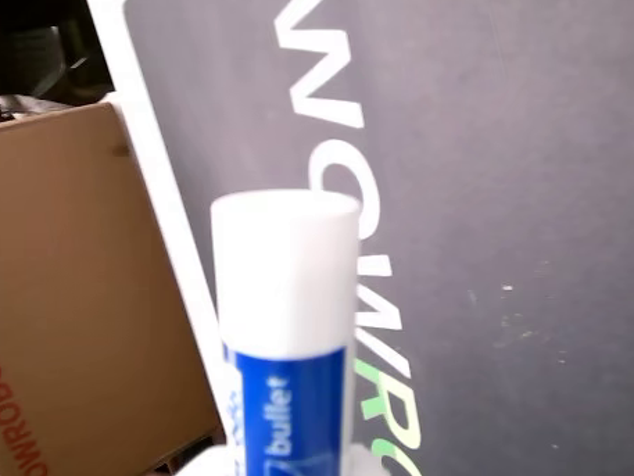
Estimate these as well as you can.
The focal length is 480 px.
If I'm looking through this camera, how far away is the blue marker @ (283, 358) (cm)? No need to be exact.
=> around 7 cm
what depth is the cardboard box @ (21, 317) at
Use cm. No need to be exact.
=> around 45 cm
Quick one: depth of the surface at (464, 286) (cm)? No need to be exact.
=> around 14 cm
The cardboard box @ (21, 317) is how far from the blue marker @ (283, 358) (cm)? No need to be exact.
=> around 48 cm
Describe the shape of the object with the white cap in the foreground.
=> an upright cylinder
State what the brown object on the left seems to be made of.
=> It seems to be made of cardboard.
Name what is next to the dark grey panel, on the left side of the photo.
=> a brown box
